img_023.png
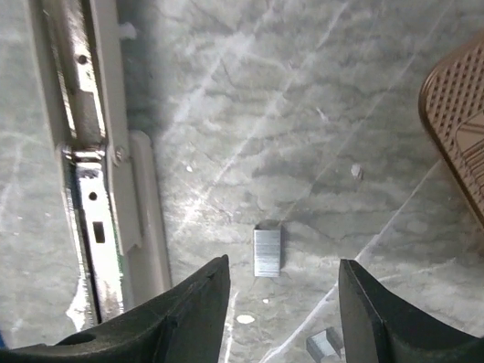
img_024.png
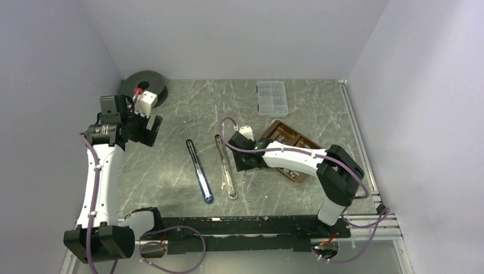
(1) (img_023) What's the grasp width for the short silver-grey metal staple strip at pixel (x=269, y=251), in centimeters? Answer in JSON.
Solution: {"value_cm": 1.4}
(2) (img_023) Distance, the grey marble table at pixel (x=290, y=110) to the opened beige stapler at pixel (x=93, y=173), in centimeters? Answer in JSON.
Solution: {"value_cm": 8.4}
